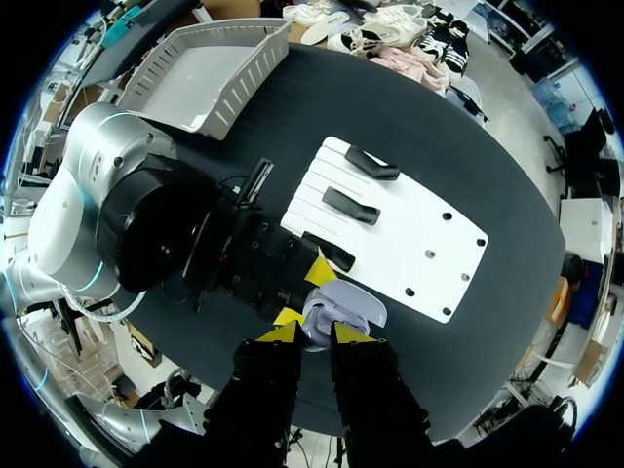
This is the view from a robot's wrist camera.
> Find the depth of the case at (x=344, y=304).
About 0.115 meters
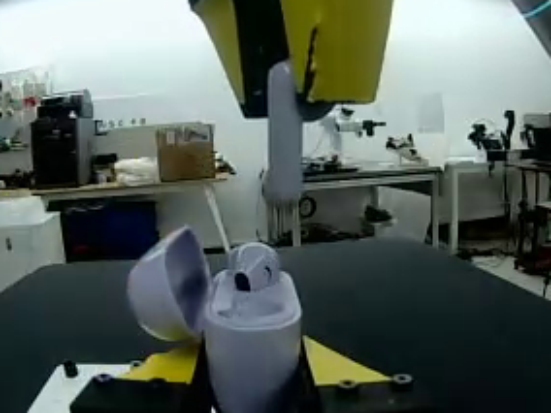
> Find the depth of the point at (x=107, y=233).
About 2.624 meters
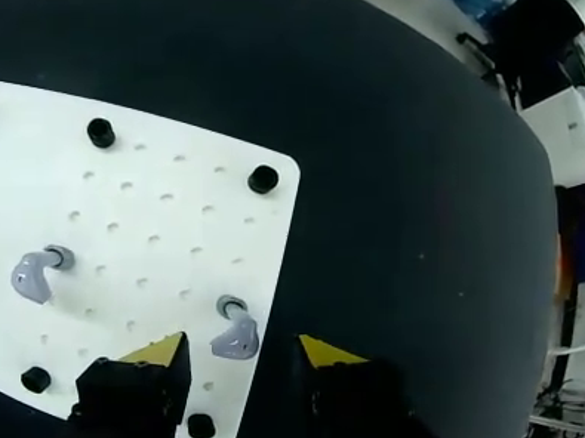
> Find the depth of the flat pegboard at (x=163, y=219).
About 0.131 meters
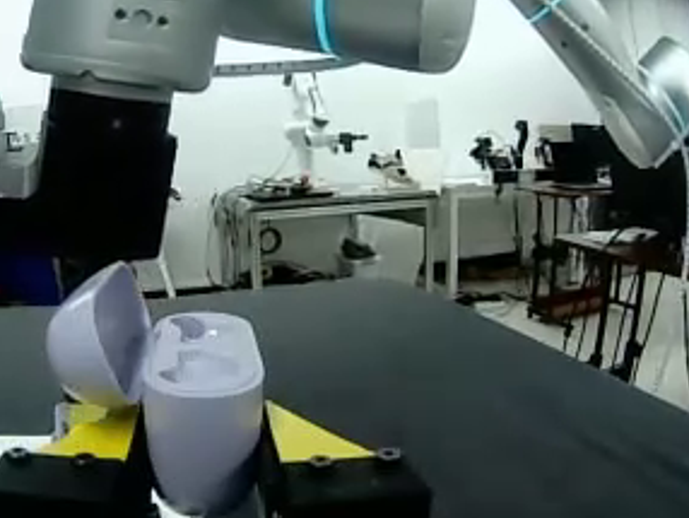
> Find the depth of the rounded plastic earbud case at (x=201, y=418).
About 0.094 meters
